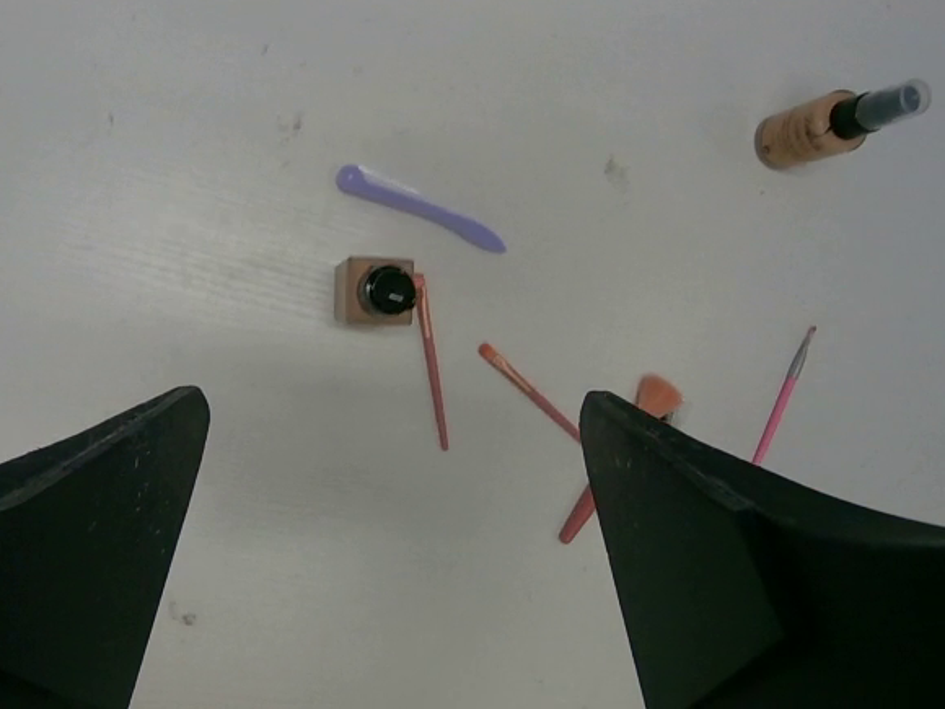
Give your best guess for how wide the tan bottle at (826, 126) is.
Answer: A grasp on the tan bottle at (826, 126) requires a jaw opening of about 34 millimeters.
Which would the camera see as farther away: the tan bottle at (826, 126) or the pink brush at (802, 354)?
Answer: Of the tan bottle at (826, 126) and the pink brush at (802, 354), the one farther from the camera is the pink brush.
